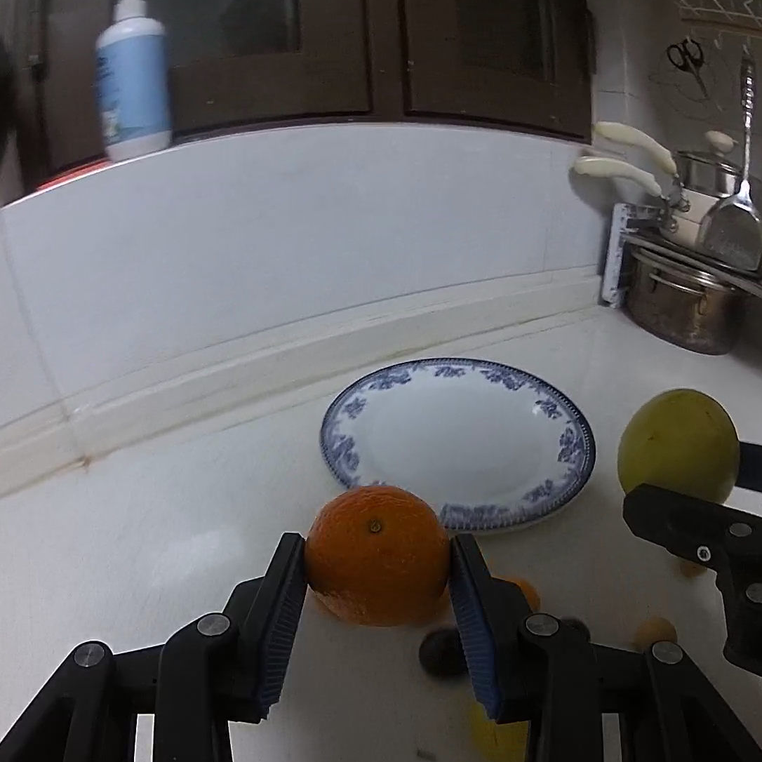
In the camera image, which way should you not move to go from the orange @ (375, 548) toward the yellow-green fruit @ (680, 443), right or left?
A) right
B) left
Answer: B
If the orange @ (375, 548) started tipping sideways toward the yellow-green fruit @ (680, 443), which side of the orange @ (375, 548), right or left as the camera sees it, would need a brace?
A) right
B) left
Answer: A
